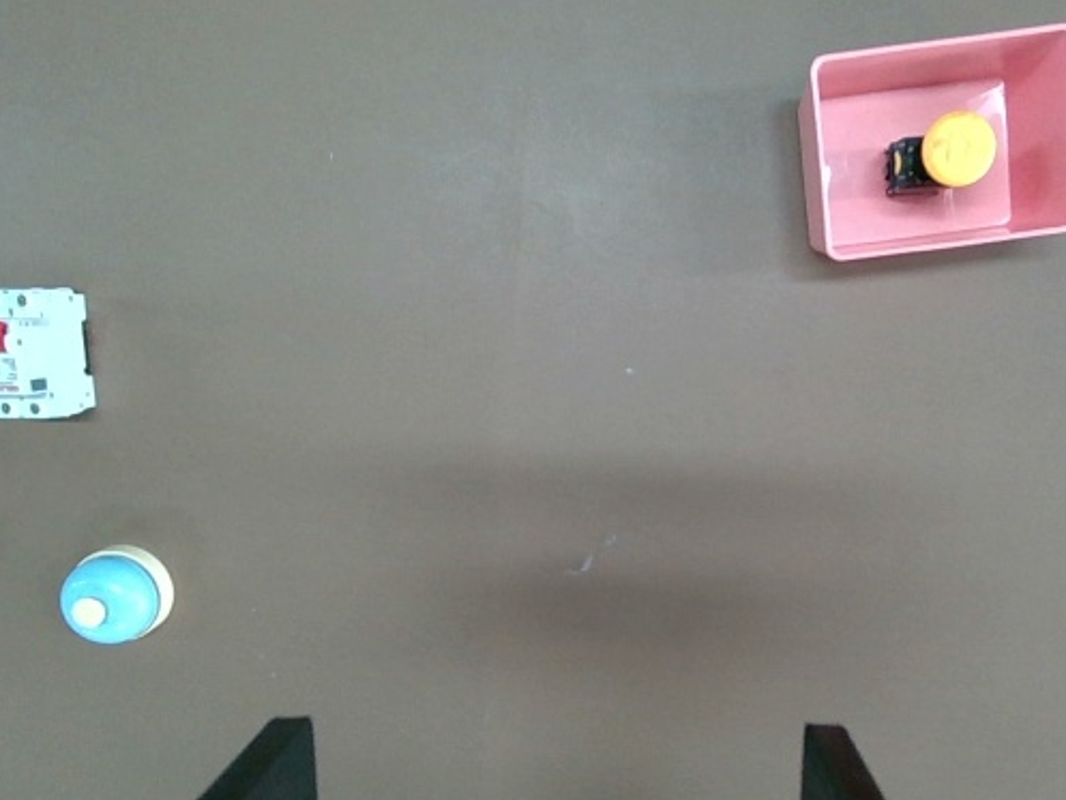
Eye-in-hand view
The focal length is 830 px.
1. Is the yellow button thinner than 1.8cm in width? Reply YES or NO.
NO
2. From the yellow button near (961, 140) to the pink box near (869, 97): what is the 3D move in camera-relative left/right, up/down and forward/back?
2.8cm to the left, 5.2cm up and 7.1cm forward
